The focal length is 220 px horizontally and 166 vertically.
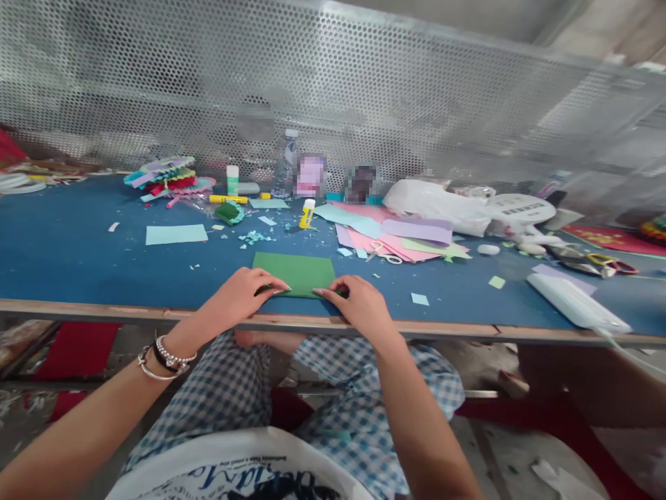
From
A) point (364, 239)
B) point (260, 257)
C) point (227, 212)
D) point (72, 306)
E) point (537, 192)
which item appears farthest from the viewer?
point (537, 192)

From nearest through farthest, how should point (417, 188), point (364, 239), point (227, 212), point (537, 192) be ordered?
1. point (227, 212)
2. point (364, 239)
3. point (417, 188)
4. point (537, 192)

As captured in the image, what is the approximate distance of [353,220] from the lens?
2.071ft

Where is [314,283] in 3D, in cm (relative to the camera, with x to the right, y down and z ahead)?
(-3.3, 7.6, 36.7)

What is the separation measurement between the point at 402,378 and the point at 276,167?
0.692 m

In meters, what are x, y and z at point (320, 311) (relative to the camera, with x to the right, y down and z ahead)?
(-0.020, 0.120, 0.323)

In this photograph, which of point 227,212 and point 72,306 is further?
point 227,212

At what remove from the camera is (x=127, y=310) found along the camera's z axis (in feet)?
0.764

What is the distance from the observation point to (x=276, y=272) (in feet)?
1.190

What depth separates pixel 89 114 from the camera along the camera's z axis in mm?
455

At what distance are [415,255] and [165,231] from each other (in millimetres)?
543

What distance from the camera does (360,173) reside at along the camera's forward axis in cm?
80.0

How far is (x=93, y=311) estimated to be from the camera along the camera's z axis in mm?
217

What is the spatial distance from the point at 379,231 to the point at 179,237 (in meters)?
0.478

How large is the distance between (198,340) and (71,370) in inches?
43.35

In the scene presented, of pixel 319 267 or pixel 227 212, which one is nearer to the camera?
pixel 319 267

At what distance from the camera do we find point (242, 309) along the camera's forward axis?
0.259m

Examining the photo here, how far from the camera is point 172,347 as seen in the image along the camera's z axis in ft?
0.661

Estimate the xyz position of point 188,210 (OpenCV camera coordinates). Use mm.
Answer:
(-352, -128, 471)

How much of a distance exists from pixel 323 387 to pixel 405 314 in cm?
84.5

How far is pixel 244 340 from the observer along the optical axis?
0.497 metres

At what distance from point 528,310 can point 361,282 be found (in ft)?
1.128

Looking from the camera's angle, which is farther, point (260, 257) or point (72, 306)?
point (260, 257)
